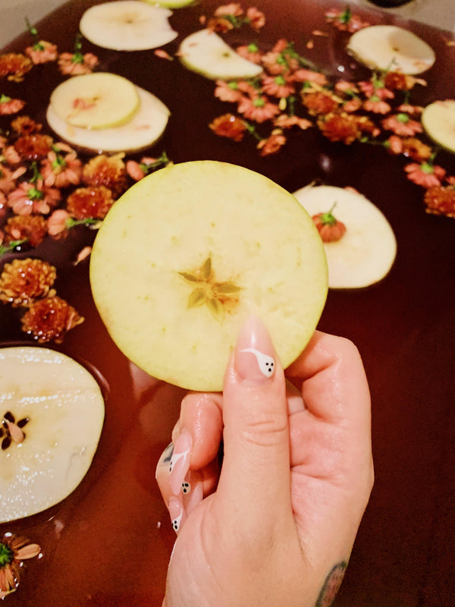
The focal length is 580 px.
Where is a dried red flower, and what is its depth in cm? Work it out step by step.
Position in the image: (50, 319)
Endpoints: (22, 324), (82, 316)
Size in the image = sqrt((82 - 22)**2 + (324 - 316)**2) = 61 px
Physical size ~ 3.0 cm
Distance = focal length * physical size / size in the image = 580 * 3.0 / 61 = 28.5 cm
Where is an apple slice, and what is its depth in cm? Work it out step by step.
Position in the image: (206, 270)
Endpoints: (95, 297), (320, 243)
Size in the image = sqrt((320 - 95)**2 + (297 - 243)**2) = 231 px
Physical size ~ 7.6 cm
Distance = focal length * physical size / size in the image = 580 * 7.6 / 231 = 19.1 cm
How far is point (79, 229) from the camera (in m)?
0.319
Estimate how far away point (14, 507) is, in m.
0.243
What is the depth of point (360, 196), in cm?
35.3
